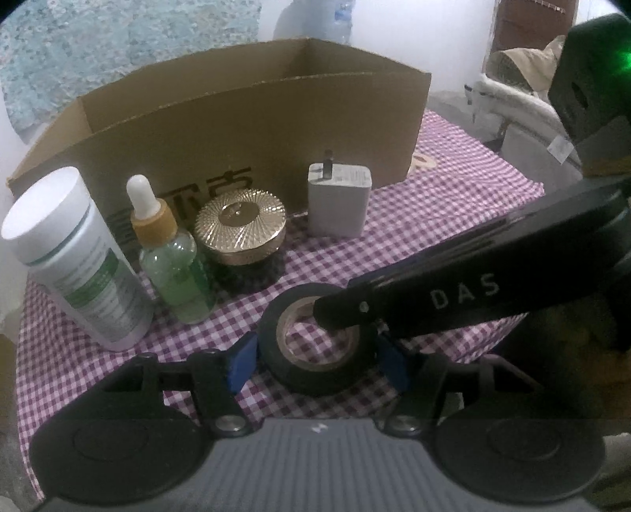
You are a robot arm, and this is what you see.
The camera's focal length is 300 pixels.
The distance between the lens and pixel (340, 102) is 7.2 inches.
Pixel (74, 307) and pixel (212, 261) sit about 3.7 inches from each other.
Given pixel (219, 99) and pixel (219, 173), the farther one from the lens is pixel (219, 173).
